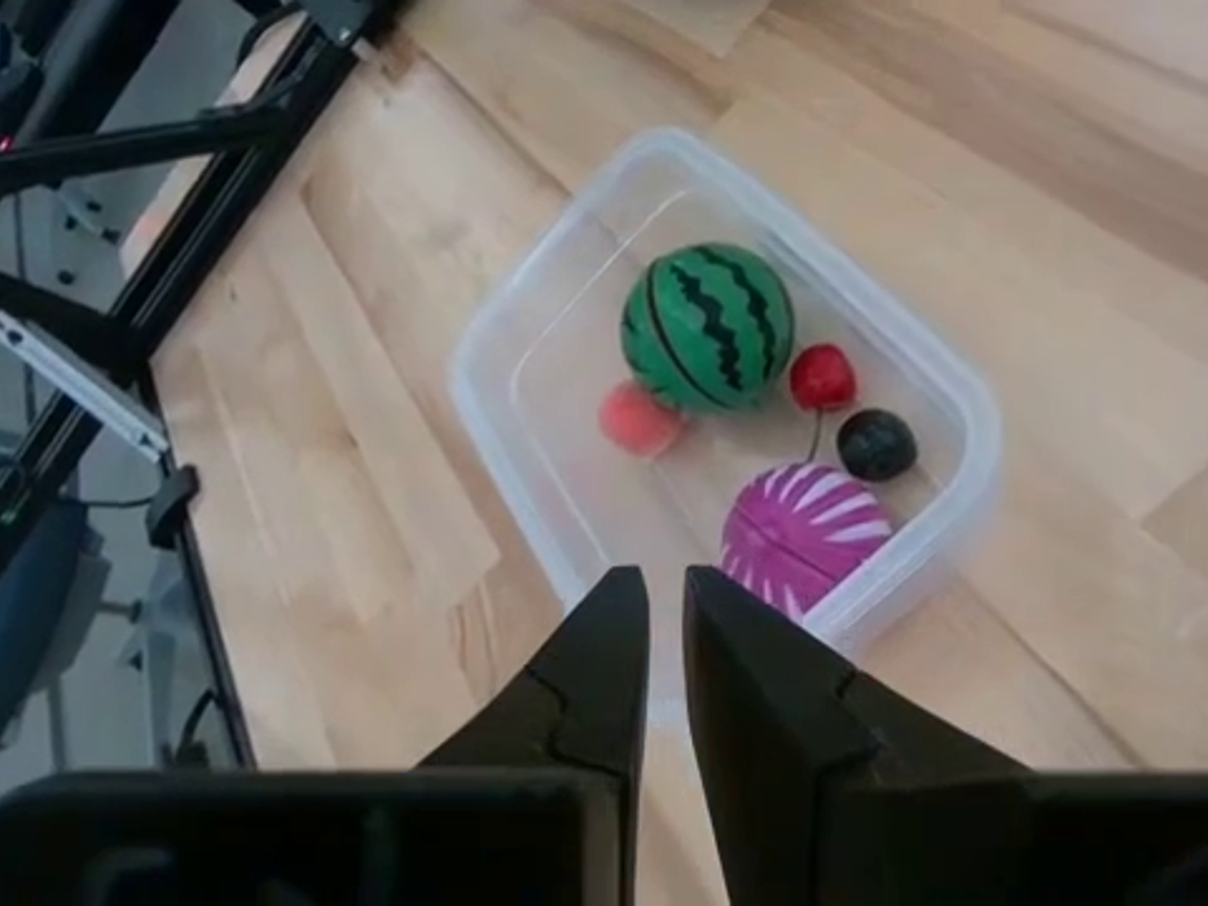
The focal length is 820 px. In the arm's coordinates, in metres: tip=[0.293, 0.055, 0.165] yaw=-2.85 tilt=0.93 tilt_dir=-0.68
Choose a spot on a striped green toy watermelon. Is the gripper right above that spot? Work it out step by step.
Striped green toy watermelon: at (705, 330)
Going straight down, the gripper lands at: (998, 694)
Gap right in the picture ≈ -0.059 m
Gap up in the picture ≈ 0.116 m
Picture right, in the arm's axes = (cos(yaw), sin(yaw)) = (cos(-2.85), sin(-2.85)) = (-0.958, -0.287)
Picture up, in the arm's axes = (-sin(yaw), cos(yaw)) = (0.287, -0.958)
Move = gap right × picture right + gap up × picture up = -0.059 × (-0.958, -0.287) + 0.116 × (0.287, -0.958) = (0.090, -0.094) m
New position = tip + move = (0.293, 0.055) + (0.090, -0.094) = (0.383, -0.039) m
Length of the move = √(0.090² + (-0.094)²) = 0.130 m
Lined up (within 0.02 m)? 0.130 ≥ 0.02, so no
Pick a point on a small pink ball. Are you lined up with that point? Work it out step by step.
Small pink ball: at (643, 426)
Going straight down, the gripper lands at: (998, 694)
Gap right in the picture ≈ -0.107 m
Gap up in the picture ≈ 0.104 m
Picture right, in the arm's axes = (cos(yaw), sin(yaw)) = (cos(-2.85), sin(-2.85)) = (-0.958, -0.287)
Picture up, in the arm's axes = (-sin(yaw), cos(yaw)) = (0.287, -0.958)
Move = gap right × picture right + gap up × picture up = -0.107 × (-0.958, -0.287) + 0.104 × (0.287, -0.958) = (0.132, -0.069) m
New position = tip + move = (0.293, 0.055) + (0.132, -0.069) = (0.425, -0.014) m
Length of the move = √(0.132² + (-0.069)²) = 0.149 m
Lined up (within 0.02 m)? 0.149 ≥ 0.02, so no
